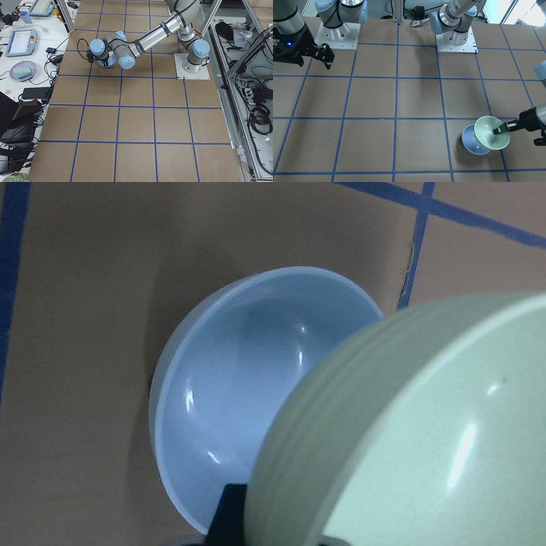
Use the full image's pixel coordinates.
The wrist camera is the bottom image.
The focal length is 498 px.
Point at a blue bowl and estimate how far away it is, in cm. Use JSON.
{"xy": [242, 399], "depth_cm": 27.8}
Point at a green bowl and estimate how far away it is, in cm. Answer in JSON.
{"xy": [435, 452], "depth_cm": 15.9}
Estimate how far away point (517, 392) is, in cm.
15.3
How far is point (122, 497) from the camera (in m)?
0.27
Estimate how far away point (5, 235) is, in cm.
21.7
